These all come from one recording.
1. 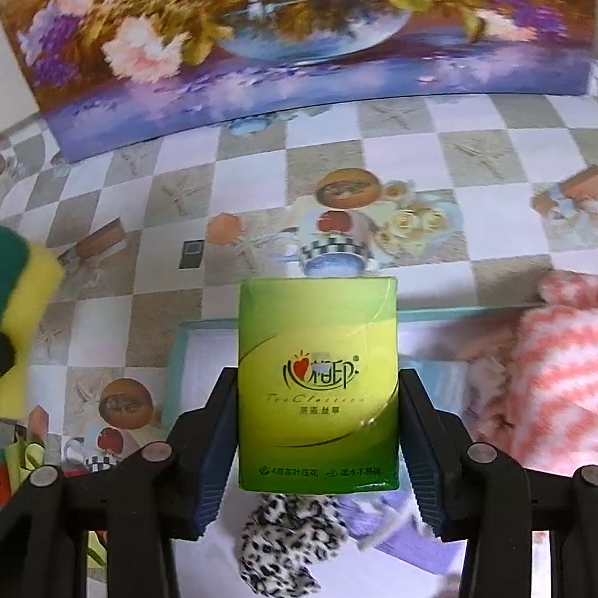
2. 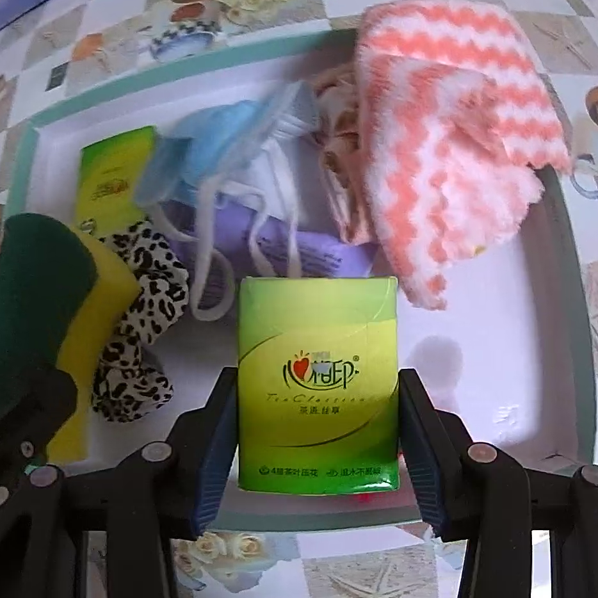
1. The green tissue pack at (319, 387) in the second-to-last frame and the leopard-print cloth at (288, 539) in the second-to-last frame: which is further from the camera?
leopard-print cloth
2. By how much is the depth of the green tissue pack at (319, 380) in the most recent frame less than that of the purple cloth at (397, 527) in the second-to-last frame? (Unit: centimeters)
8.5
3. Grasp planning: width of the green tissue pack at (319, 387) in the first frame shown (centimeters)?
4.4
